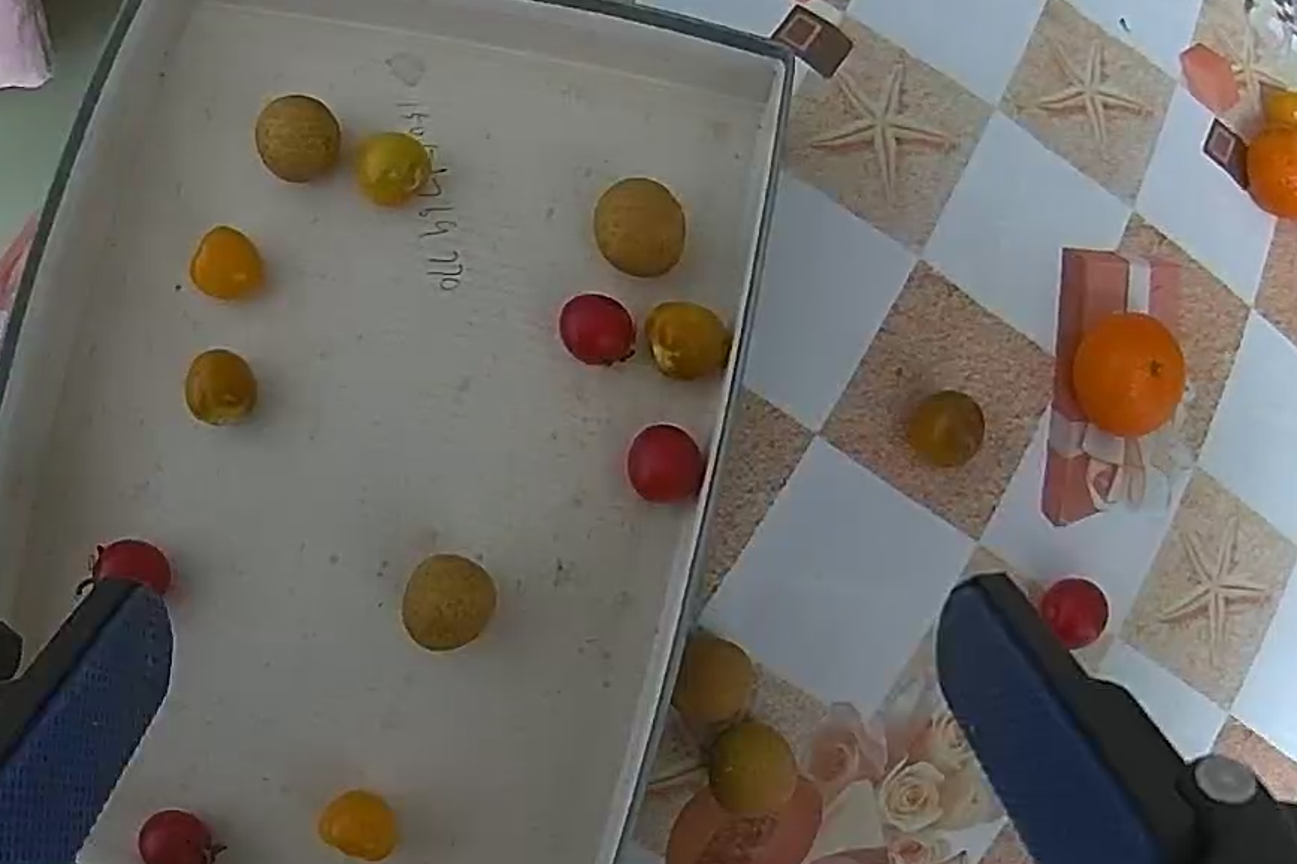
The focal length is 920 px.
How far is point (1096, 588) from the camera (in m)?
0.234
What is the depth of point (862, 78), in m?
0.290
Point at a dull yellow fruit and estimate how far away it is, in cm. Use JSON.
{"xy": [444, 609], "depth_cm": 23.3}
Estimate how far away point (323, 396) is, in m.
0.265
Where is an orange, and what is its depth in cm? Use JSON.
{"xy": [1125, 365], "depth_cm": 23.5}
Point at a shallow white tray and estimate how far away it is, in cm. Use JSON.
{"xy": [420, 420], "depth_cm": 26.3}
